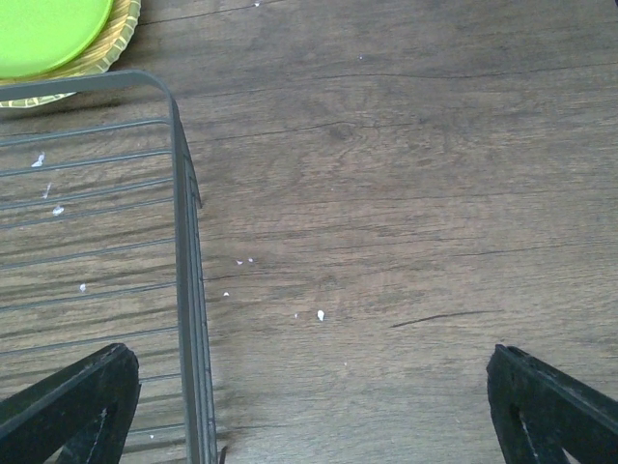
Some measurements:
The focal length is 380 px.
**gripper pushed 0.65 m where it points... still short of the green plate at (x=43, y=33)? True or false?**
False

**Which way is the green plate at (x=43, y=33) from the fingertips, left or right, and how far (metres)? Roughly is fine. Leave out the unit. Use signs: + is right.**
-0.22

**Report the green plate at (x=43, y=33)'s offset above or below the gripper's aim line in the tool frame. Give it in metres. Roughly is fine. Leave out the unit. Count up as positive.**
0.09

